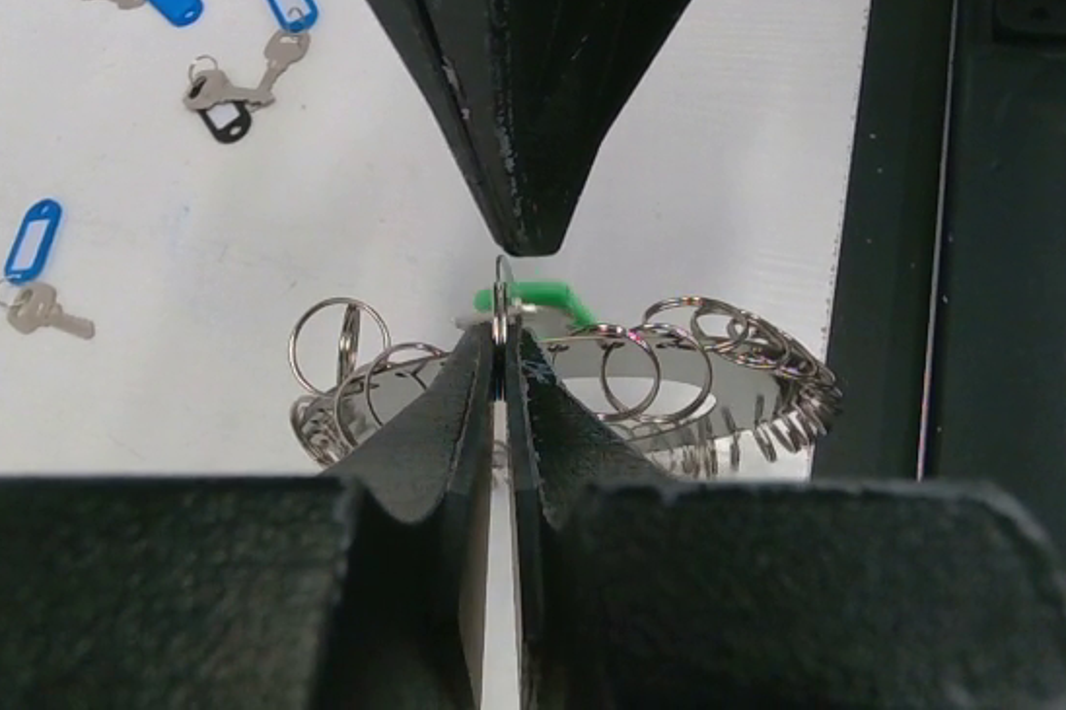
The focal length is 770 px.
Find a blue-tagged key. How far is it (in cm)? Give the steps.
Location: (30, 251)
Edge pixels: (18, 282), (50, 201)
Apparent size = sqrt((50 - 18)**2 + (282 - 201)**2) = 87 px
Actual size ~ 4.6 cm
Depth = focal length * actual size / apparent size = 770 * 4.6 / 87 = 40.7 cm
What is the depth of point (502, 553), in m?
0.276
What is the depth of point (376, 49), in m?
0.393
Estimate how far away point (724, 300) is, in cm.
29.8
